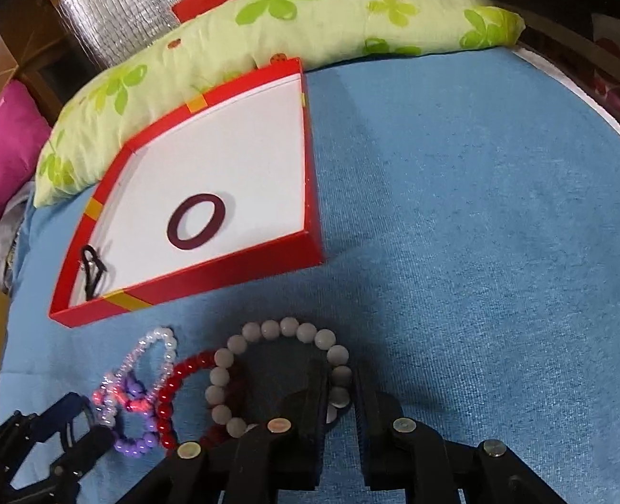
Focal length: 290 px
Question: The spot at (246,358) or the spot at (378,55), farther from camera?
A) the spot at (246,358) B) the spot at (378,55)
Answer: B

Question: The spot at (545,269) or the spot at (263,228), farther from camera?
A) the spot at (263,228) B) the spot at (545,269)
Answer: A

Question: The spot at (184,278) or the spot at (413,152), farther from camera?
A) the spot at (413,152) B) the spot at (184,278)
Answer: A

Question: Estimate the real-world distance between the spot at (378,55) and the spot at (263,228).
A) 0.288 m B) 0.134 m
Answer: A

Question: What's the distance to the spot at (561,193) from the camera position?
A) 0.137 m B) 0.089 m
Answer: A

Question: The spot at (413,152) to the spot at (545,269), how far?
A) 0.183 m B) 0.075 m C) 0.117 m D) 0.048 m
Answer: C

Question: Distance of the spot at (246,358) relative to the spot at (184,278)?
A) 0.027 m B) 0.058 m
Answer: B

